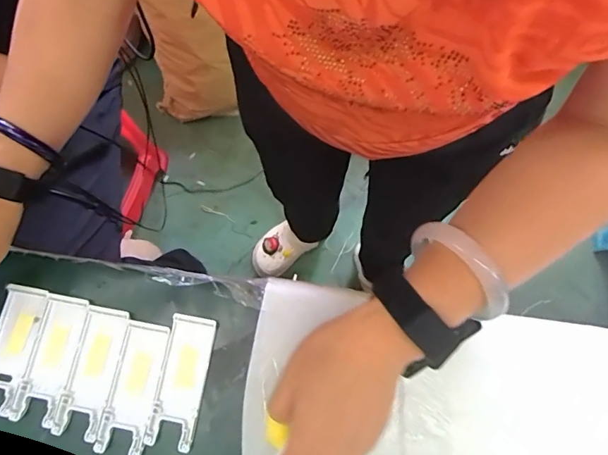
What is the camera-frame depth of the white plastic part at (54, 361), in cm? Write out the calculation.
Opposite edges: (85, 300), (43, 427)
Real size parallel to the image plane ≈ 12.0 cm
Size in the image = √((85 - 43)² + (427 - 300)²) = 134 px
Focal length ≈ 450 px
Distance = focal length · real size / size in the image = 450 · 12.0 / 134 = 40.3 cm
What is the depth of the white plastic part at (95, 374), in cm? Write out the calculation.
Opposite edges: (123, 311), (84, 440)
Real size parallel to the image plane ≈ 11.9 cm
Size in the image = √((123 - 84)² + (440 - 311)²) = 135 px
Distance = focal length · real size / size in the image = 450 · 11.9 / 135 = 39.7 cm
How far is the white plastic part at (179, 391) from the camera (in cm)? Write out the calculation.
Opposite edges: (207, 319), (178, 451)
Real size parallel to the image plane ≈ 11.8 cm
Size in the image = √((207 - 178)² + (451 - 319)²) = 135 px
Distance = focal length · real size / size in the image = 450 · 11.8 / 135 = 39.3 cm
